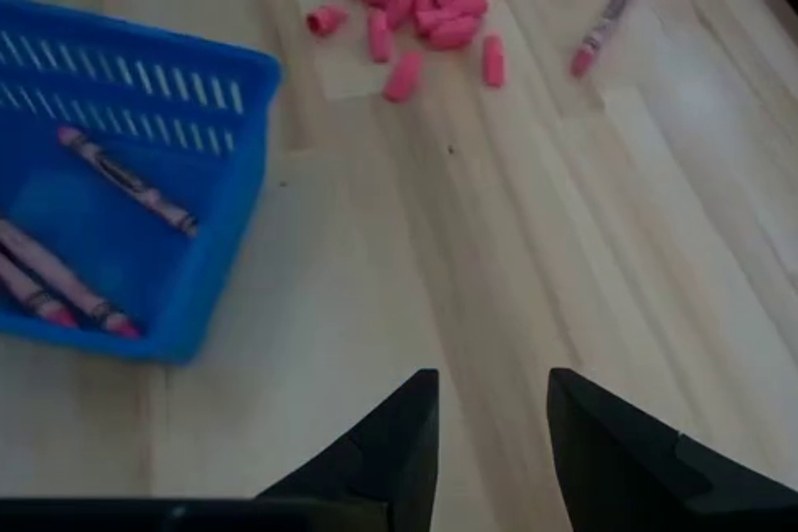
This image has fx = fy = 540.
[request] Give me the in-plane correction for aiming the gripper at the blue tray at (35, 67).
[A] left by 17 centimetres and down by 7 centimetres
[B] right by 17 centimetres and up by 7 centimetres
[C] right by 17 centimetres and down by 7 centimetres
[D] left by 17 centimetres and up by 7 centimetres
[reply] D
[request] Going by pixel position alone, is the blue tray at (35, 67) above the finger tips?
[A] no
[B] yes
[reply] B
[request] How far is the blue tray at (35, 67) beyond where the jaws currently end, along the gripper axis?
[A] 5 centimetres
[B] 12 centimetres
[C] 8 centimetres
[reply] B
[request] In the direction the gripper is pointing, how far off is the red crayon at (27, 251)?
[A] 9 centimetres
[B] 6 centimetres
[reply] A
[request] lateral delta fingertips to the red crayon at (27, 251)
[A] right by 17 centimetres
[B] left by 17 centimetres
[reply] B
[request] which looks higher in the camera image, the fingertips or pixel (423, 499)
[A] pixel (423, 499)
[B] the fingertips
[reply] B
